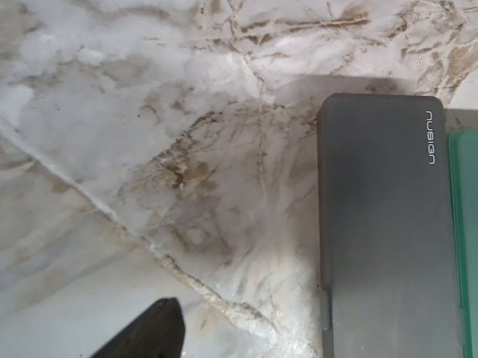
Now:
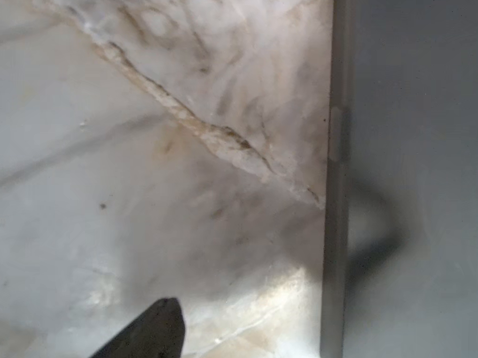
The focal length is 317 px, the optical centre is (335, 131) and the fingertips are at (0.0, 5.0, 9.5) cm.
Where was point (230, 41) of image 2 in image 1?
[245, 238]
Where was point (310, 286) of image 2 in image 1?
out of view
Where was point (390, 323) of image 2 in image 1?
out of view
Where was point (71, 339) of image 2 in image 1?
out of view
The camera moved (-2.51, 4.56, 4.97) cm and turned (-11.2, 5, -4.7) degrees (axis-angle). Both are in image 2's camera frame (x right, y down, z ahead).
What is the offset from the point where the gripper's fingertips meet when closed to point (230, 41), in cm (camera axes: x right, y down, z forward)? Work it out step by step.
Same point in image 1: (245, 238)
Lens distortion: small, but non-square pixels can throw off triangulation
Depth by eye ~ 11.5 cm
Right of the camera ~ -3.8 cm
Down from the camera ~ -3.1 cm
Offset = (right, down, depth) - fingertips = (-3.8, -3.1, 11.5) - (0.0, 5.0, 9.5) = (-3.8, -8.1, 2.0) cm
Between the fingers? no
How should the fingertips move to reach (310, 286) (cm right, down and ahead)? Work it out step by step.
Same point in image 1: out of view, so can't triangulate
Depth by eye ~ 13.2 cm
Right of the camera ~ -1.1 cm
Down from the camera ~ 6.0 cm
Offset = (right, down, depth) - fingertips = (-1.1, 6.0, 13.2) - (0.0, 5.0, 9.5) = (-1.1, 1.0, 3.7) cm
Between the fingers? no
